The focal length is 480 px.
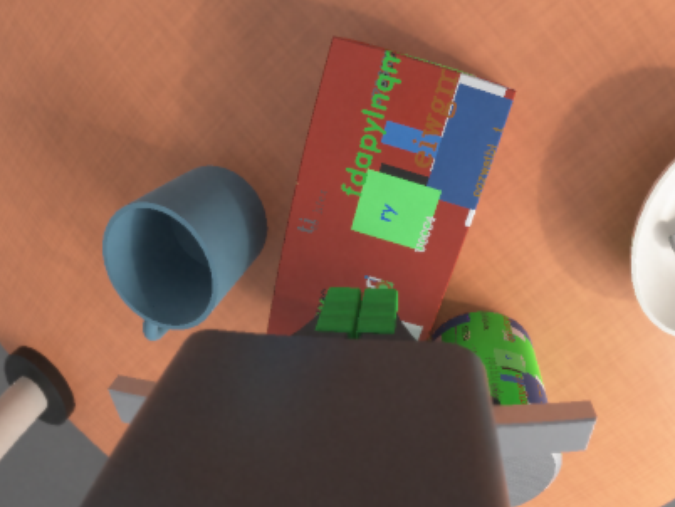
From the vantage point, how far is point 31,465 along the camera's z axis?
6.466 ft

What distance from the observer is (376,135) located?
224mm

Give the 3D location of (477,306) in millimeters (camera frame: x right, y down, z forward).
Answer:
(90, 35, 298)

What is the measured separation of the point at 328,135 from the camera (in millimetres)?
229

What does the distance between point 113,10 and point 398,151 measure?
0.218 m

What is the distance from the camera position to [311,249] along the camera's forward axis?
256 millimetres

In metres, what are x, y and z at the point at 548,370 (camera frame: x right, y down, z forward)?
(0.146, 0.086, 0.308)

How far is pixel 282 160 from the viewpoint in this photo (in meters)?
0.284

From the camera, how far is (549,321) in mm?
292

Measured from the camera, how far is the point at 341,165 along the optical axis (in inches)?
9.20

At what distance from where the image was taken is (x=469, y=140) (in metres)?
0.215
